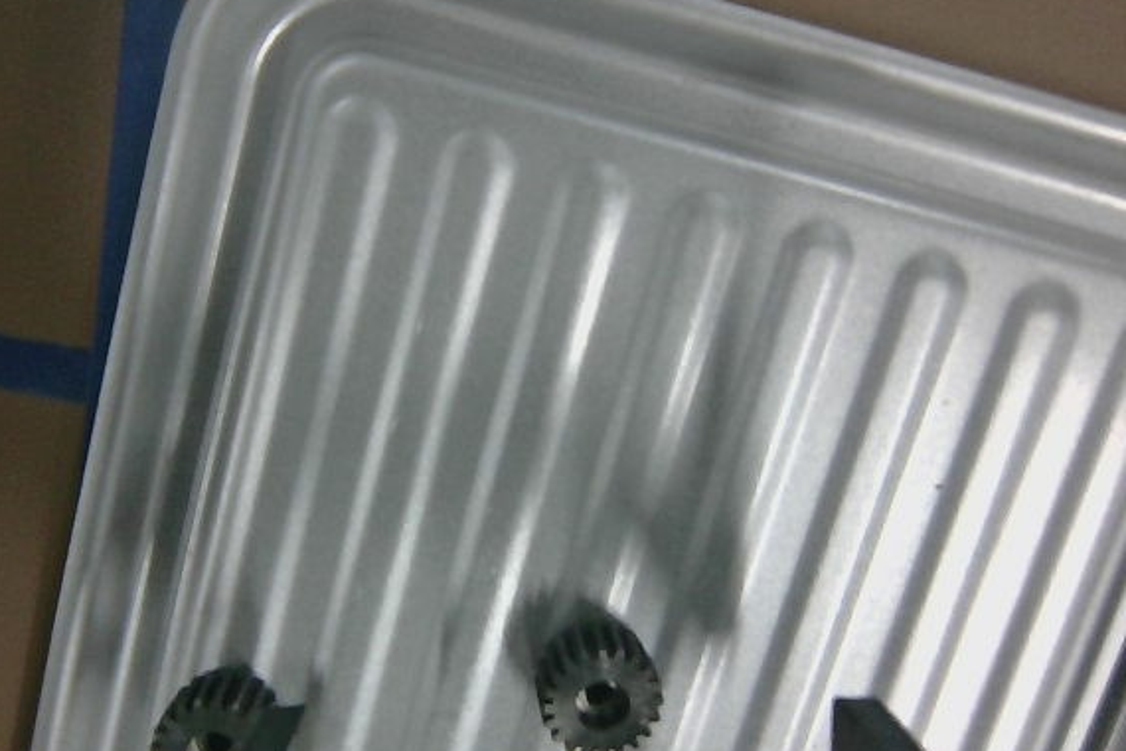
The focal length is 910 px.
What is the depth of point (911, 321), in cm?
15.6
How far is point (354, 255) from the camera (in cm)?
15.7
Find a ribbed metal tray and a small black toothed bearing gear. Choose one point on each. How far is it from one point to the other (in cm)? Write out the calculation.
Ribbed metal tray: pixel (558, 283), depth ≈ 15.7 cm
Small black toothed bearing gear: pixel (601, 698), depth ≈ 16.0 cm
Offset in the image plane ≈ 7.3 cm
Depth offset = 16.0 − 15.7 = 0.3 cm
Total distance = √(offset in the image plane² + depth offset²) = √(7.3² + 0.3²) = 7.3 cm
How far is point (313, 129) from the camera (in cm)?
15.3
